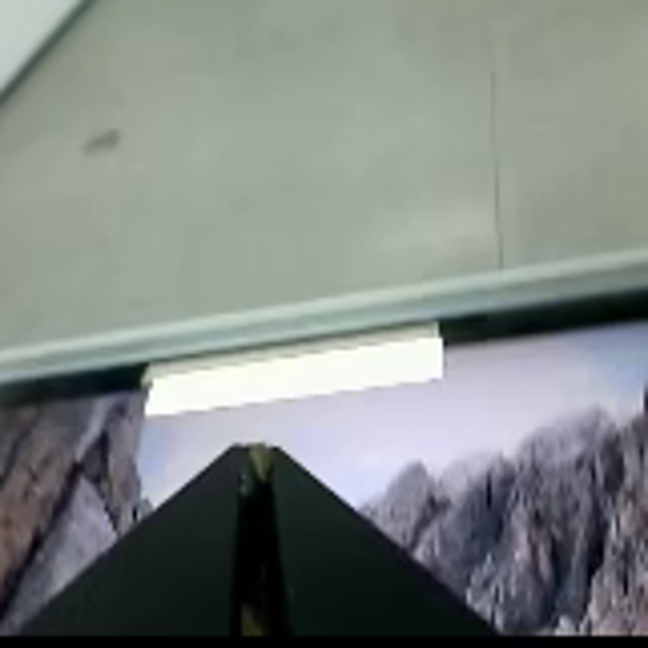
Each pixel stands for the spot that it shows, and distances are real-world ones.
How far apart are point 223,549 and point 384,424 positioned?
2.740 feet

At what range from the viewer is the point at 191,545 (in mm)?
119

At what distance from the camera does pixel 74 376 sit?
1175mm

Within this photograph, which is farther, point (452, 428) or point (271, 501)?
point (452, 428)

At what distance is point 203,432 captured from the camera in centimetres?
101.3

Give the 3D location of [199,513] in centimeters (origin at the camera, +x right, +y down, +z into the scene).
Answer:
(-1.8, 2.7, 13.0)

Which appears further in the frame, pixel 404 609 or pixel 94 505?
pixel 94 505

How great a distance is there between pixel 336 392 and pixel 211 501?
88.0cm

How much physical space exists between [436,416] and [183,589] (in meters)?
0.846

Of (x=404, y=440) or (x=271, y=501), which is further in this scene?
(x=404, y=440)

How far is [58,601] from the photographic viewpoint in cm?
10.2

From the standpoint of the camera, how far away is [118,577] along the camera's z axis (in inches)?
4.27

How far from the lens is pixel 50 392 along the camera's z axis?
1.159 metres

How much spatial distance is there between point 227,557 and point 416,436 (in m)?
0.811

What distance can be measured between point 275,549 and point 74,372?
42.72 inches

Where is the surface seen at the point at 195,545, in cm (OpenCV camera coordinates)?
(-1.7, 2.9, 11.9)

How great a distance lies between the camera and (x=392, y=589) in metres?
0.110

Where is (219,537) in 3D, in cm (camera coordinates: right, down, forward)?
(-1.4, 2.9, 12.3)

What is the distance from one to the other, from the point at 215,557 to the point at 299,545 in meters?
0.012

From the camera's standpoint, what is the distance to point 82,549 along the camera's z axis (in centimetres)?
91.1

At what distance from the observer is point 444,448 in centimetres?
89.8
